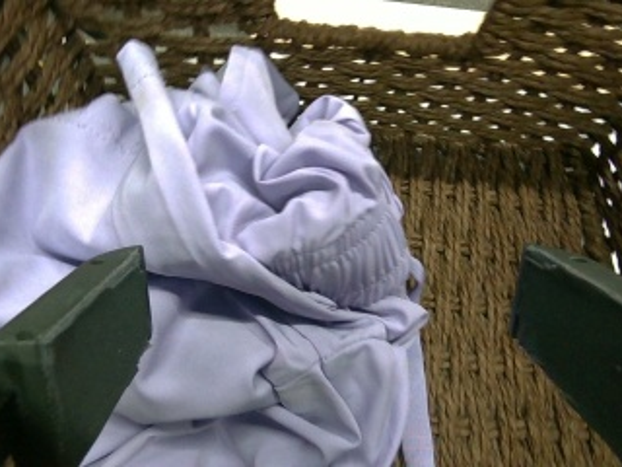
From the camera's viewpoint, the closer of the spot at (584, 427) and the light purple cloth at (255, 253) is the light purple cloth at (255, 253).
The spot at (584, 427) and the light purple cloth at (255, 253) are 154 mm apart.
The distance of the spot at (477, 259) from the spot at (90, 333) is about 175 mm.
